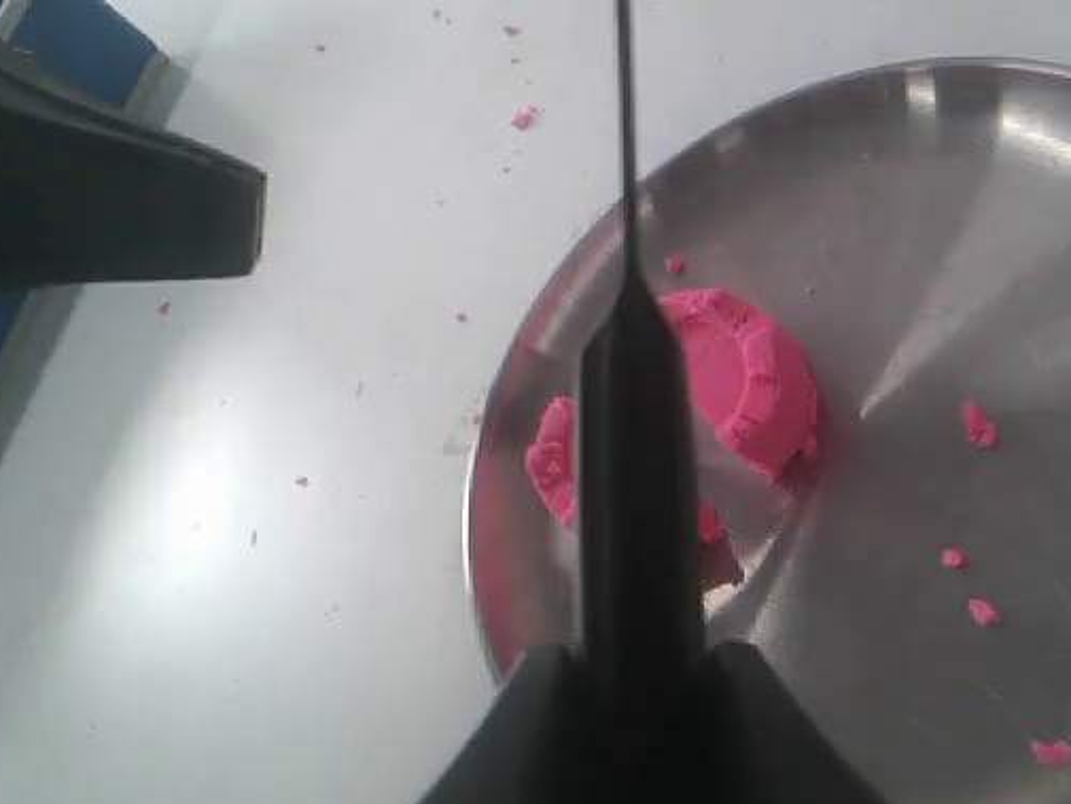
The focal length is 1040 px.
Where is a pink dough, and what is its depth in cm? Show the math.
Pixel: (751, 382)
Opposite edges: (720, 288), (780, 474)
Size in pixels = sqrt((780 - 720)^2 + (474 - 288)^2) = 195 px
True size ≈ 6.4 cm
Depth = focal length * true size / size in pixels = 1040 * 6.4 / 195 = 34.1 cm
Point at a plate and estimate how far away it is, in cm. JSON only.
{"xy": [1029, 242], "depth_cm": 33.1}
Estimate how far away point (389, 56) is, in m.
0.584
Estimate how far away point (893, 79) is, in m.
0.371
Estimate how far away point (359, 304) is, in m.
0.494
